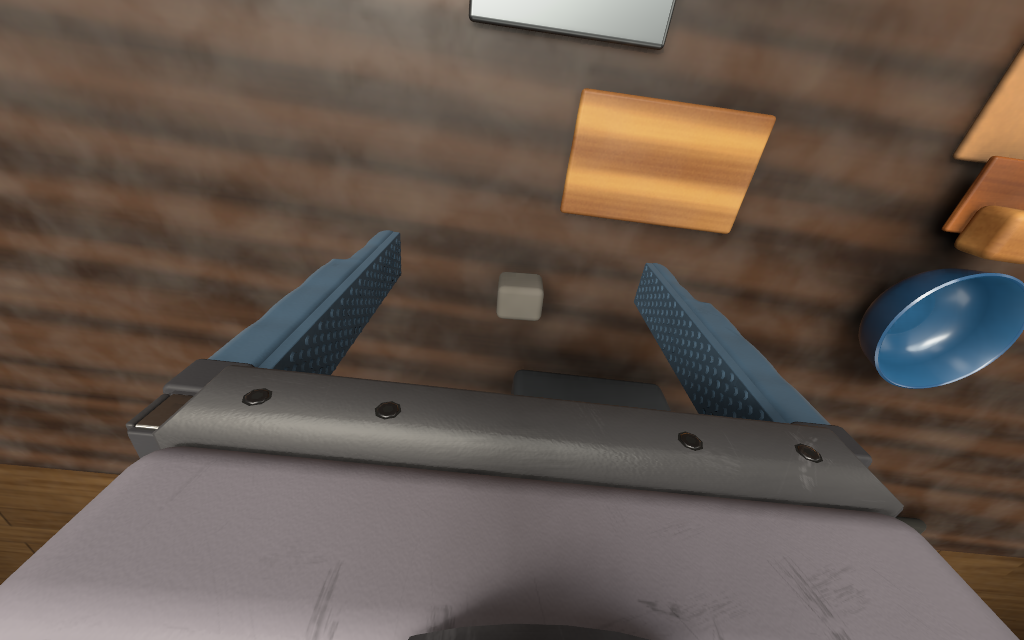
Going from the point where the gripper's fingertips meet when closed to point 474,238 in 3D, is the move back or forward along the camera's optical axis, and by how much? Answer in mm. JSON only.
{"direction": "forward", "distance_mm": 92}

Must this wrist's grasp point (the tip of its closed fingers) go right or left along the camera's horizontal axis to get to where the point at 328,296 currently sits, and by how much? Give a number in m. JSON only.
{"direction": "left", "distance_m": 0.067}

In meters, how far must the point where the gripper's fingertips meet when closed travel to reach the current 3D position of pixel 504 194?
0.100

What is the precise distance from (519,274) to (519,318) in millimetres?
37

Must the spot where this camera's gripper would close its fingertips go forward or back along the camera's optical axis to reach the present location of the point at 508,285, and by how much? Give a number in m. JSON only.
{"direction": "forward", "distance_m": 0.078}

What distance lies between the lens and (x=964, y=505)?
44.7 centimetres

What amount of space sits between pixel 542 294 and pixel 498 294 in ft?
0.108

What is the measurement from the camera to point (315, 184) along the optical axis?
280 mm

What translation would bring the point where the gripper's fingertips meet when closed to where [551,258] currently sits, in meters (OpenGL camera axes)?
(0.026, 0.021, -0.099)

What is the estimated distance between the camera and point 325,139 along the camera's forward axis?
26.6 cm

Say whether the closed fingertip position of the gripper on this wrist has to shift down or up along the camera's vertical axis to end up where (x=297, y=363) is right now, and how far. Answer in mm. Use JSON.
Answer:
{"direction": "down", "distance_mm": 40}

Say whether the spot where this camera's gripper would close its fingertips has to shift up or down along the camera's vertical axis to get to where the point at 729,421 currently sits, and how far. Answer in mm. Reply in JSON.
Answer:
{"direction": "down", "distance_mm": 49}

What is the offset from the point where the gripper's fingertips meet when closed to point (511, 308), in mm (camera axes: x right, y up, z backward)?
(-6, -19, -82)

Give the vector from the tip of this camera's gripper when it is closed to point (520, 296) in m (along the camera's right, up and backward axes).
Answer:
(0.001, -0.010, -0.077)

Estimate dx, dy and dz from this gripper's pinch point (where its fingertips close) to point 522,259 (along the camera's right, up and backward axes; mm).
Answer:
(3, 21, -100)

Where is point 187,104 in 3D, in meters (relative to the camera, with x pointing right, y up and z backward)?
(-0.217, 0.144, -0.256)

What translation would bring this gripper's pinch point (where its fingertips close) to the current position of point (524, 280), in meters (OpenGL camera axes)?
(0.004, 0.003, -0.089)

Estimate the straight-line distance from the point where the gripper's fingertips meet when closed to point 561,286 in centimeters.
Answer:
11.7

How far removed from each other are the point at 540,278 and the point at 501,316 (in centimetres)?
4.4

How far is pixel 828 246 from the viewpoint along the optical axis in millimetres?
297
